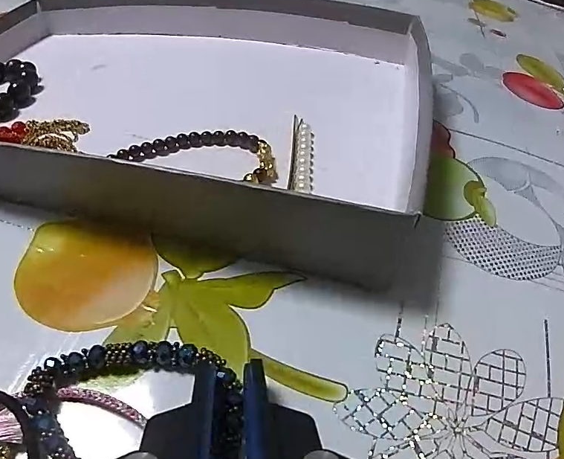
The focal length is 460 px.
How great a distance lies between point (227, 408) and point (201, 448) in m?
0.042

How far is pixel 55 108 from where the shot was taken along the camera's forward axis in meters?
0.232

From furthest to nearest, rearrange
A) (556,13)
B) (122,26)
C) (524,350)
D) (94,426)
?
(556,13), (122,26), (524,350), (94,426)

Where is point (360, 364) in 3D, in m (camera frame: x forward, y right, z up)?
(0.135, 0.025, -0.041)

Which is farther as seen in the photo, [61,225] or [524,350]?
[61,225]

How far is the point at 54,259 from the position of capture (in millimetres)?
157

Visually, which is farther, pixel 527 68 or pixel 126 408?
pixel 527 68

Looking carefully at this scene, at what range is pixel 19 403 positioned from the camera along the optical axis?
0.362 feet

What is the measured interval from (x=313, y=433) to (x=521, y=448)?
0.076 metres

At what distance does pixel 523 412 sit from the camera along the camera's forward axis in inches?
4.92

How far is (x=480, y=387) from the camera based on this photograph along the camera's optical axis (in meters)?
0.131

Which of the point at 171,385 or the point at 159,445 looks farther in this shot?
the point at 171,385

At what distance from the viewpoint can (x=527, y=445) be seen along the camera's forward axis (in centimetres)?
11.7

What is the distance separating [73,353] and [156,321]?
2.9 cm

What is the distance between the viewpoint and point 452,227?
0.182m

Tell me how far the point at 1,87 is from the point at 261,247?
0.228 metres

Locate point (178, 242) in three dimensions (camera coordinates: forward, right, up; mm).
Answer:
(166, -38, -5)

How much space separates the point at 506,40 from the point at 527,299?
1.038 feet

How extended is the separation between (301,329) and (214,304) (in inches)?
1.17

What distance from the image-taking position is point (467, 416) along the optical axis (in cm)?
12.4

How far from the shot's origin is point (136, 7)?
0.970 ft

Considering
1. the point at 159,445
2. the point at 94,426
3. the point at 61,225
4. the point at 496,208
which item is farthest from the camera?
the point at 496,208

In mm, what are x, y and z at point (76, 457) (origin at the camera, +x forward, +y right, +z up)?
(103, -55, -62)
